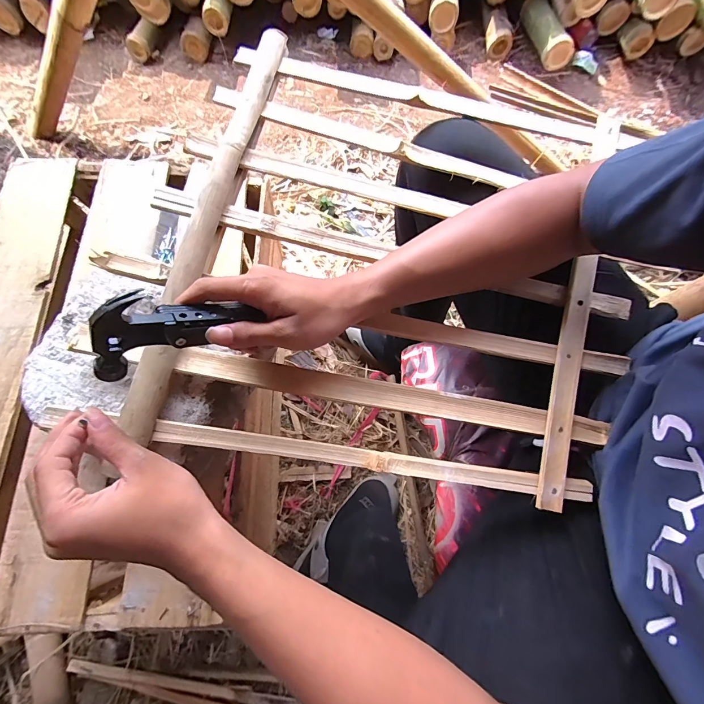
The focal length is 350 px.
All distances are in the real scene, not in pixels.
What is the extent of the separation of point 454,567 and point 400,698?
168mm

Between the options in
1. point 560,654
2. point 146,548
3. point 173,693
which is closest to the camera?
point 146,548

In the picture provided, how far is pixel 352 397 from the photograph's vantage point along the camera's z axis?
1.088 ft

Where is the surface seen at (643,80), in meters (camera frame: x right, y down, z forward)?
(0.970, -0.905, 1.148)

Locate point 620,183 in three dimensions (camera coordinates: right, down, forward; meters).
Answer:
(0.204, -0.128, 0.263)

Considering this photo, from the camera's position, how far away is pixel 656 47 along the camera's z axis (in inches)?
43.59

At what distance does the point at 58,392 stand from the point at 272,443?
0.20m

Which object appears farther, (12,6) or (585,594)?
(12,6)

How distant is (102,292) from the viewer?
35.3 cm

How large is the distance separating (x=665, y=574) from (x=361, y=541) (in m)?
0.34

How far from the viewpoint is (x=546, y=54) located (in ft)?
3.41

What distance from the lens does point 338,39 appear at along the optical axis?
1.09 meters

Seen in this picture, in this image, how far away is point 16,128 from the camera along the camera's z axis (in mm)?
951

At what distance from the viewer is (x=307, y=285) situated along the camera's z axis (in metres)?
0.29

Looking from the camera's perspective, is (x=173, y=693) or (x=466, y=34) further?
(x=466, y=34)

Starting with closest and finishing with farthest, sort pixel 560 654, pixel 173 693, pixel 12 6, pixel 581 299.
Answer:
pixel 560 654
pixel 581 299
pixel 173 693
pixel 12 6

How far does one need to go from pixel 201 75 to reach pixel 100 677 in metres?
1.52

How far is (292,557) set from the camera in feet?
2.17

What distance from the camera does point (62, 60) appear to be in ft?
2.46

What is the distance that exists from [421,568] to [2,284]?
78.7 cm

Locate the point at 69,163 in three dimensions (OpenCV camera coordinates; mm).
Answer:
(-404, -269, 493)

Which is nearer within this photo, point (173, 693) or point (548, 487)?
point (548, 487)

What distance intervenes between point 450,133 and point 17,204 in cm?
58.1
